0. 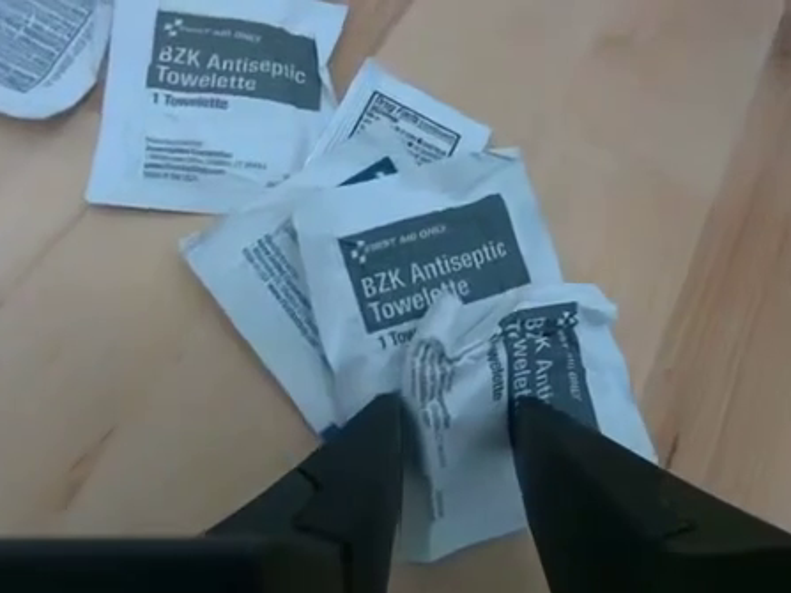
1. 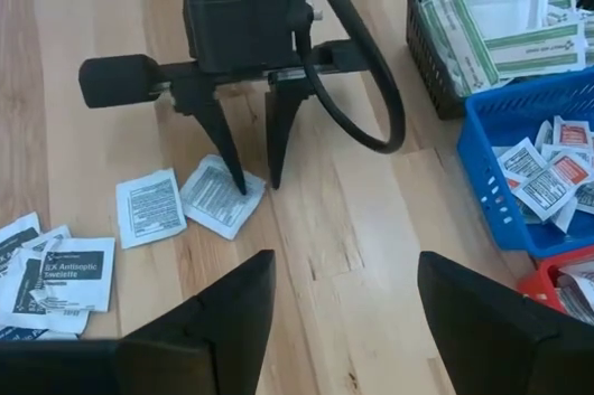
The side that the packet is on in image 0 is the left.
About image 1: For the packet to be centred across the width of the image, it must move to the left.
